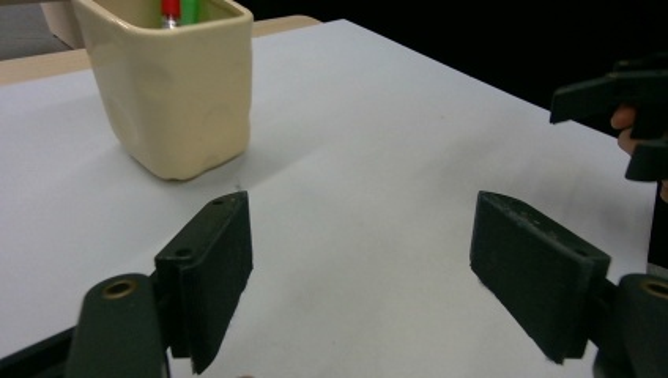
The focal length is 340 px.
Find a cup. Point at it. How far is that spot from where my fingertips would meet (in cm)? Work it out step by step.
Where the fingertips would meet: pixel (363, 212), depth ≈ 11.4 cm
Cup: pixel (172, 74), depth ≈ 19.2 cm
Forward = object depth - fingertip depth = 19.2 - 11.4 = 7.8 cm
Right of the fingertips ≈ -10.1 cm
Down from the fingertips ≈ -7.2 cm
Straight-line distance = sqrt(forward^2 + right^2 + down^2) = sqrt(7.8^2 + (-10.1)^2 + (-7.2)^2) = 14.7 cm
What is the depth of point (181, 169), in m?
0.240
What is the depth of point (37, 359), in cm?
5.8
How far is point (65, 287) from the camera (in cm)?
18.4
